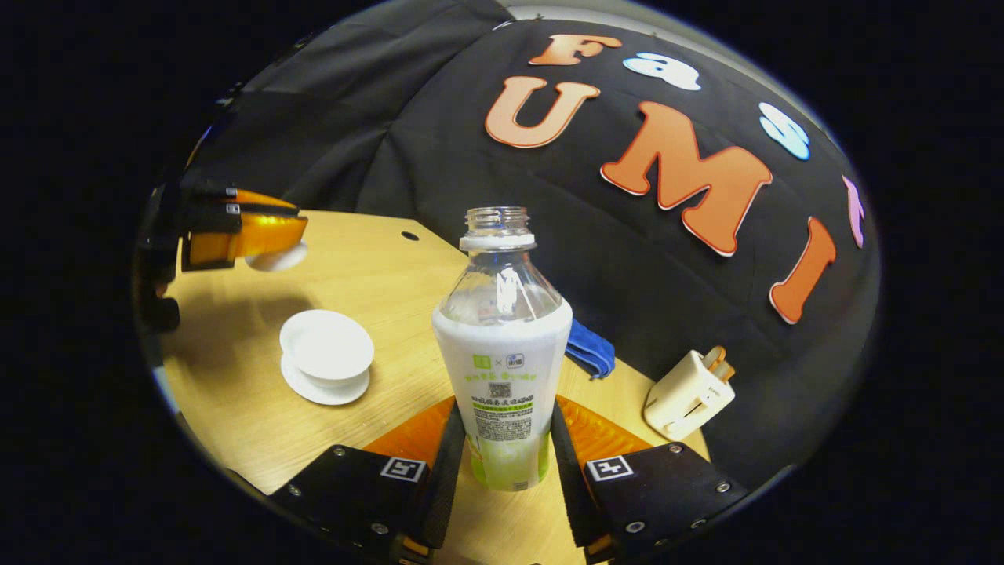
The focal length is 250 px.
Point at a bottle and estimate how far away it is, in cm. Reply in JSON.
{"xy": [503, 315], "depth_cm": 8.1}
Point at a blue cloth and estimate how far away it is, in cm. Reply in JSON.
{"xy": [591, 350], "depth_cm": 44.1}
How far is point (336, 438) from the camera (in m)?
0.137
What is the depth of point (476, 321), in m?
0.081
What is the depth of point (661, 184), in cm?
39.3
